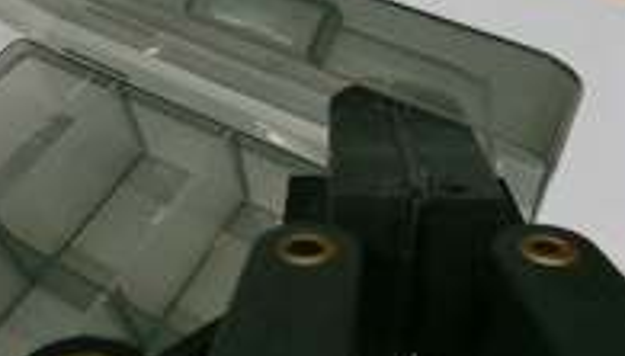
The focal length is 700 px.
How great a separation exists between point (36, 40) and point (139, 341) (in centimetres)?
11.7

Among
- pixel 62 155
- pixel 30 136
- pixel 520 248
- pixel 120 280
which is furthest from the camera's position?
pixel 30 136

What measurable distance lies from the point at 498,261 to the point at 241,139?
173 millimetres

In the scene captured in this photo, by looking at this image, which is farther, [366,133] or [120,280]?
[120,280]

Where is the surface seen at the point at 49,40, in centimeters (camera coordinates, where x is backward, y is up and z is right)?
(-25.5, 5.1, -9.7)

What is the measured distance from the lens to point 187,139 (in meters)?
0.252

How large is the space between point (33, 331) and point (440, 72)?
0.203 meters

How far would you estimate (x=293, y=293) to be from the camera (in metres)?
0.062

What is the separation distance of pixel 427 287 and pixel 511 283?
1.3 centimetres

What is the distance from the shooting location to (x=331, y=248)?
6.7 centimetres

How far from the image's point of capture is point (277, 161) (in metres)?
0.235

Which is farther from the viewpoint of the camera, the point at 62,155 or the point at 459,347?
the point at 62,155

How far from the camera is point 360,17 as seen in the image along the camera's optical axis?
0.080 meters

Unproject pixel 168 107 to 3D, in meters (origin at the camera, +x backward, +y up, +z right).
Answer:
(-0.242, 0.025, -0.050)

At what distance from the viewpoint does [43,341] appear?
0.238 meters

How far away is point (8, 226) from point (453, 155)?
0.188 metres

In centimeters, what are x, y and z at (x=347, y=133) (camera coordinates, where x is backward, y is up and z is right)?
(-8.1, 0.5, 0.4)

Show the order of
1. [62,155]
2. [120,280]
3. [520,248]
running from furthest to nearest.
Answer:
[62,155], [120,280], [520,248]

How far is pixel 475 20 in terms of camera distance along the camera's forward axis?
1.022 ft

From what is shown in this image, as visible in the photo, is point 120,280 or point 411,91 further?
point 120,280

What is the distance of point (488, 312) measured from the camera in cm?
7.1

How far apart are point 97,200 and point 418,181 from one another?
0.214m

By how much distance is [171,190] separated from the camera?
0.270m
